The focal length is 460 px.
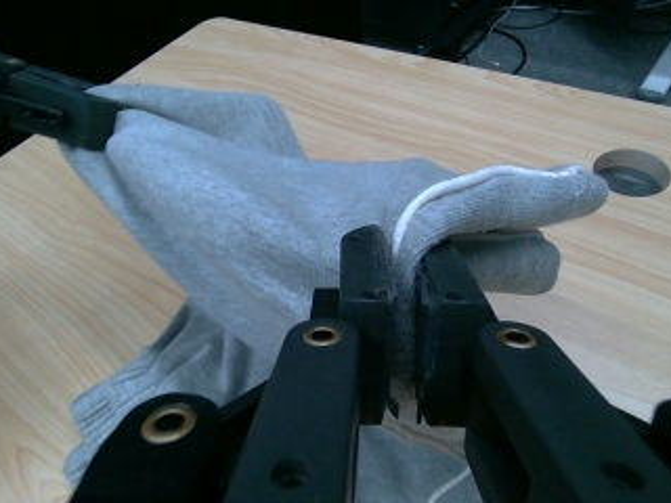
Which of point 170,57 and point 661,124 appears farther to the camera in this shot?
point 170,57

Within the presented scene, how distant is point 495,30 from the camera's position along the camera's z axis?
165.9 centimetres

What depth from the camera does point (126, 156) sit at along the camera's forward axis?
18.6 cm

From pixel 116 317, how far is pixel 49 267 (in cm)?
9.5

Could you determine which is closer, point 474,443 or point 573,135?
point 474,443

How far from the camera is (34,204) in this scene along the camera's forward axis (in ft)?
1.42

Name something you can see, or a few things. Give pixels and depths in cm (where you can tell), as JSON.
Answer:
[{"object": "white cord", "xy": [456, 183]}, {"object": "cloth", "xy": [237, 210], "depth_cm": 14.2}]

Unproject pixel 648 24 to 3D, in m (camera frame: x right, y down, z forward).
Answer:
(1.073, -0.779, 1.498)

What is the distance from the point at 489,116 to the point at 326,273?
1.071ft

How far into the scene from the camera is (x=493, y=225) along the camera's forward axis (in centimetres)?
10.6

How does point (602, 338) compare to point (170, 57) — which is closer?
point (602, 338)

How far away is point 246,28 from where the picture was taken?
1.905 feet

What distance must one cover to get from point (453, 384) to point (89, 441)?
10.52 inches

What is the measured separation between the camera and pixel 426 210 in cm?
9.6

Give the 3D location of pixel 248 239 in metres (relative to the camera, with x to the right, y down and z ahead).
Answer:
(-0.024, -0.003, 0.126)

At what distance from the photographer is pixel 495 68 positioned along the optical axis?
151.1cm

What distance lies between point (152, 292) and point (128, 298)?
0.02m

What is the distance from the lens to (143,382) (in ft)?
0.93
